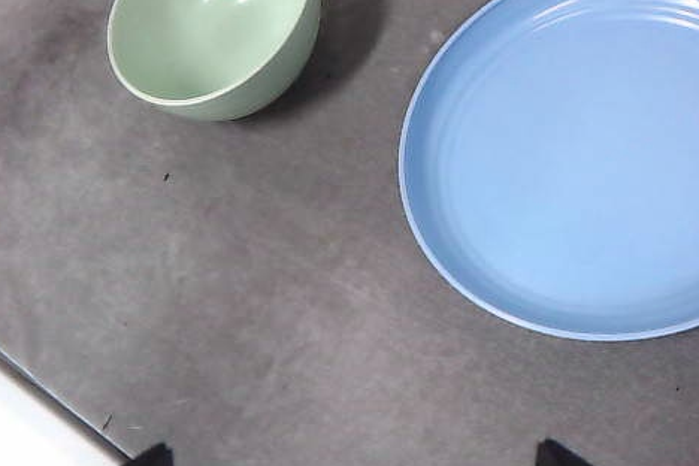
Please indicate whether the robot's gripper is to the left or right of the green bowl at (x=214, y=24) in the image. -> right
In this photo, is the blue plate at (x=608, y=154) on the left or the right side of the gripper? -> right
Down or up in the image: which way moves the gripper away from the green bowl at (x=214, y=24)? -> down
